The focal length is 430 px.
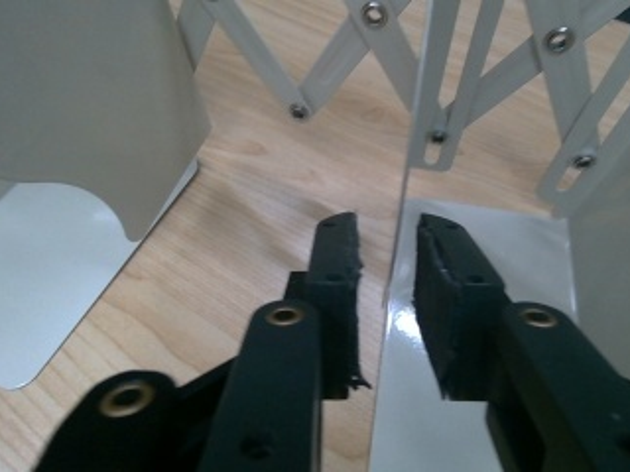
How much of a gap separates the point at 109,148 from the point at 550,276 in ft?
0.650

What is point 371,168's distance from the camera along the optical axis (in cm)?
23.4

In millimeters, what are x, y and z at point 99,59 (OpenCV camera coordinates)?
(-71, -58, 147)

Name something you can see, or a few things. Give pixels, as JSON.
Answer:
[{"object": "upright plate", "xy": [408, 295]}]

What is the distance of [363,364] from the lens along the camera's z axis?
0.182 meters

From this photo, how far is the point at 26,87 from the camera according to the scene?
0.130m

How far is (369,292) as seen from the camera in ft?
0.651

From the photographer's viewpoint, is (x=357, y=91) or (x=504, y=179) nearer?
(x=504, y=179)

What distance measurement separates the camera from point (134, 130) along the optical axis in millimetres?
173

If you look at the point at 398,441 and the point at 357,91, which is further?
the point at 357,91

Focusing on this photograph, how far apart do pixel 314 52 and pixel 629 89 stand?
8.05 inches

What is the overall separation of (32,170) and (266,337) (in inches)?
4.47

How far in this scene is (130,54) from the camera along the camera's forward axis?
15.7 cm

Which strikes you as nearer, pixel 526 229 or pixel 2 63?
pixel 2 63

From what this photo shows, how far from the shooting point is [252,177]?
0.235 m

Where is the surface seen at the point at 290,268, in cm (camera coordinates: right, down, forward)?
(-1.1, 1.6, 20.6)

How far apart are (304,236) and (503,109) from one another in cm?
14.8

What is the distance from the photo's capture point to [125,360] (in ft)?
0.621
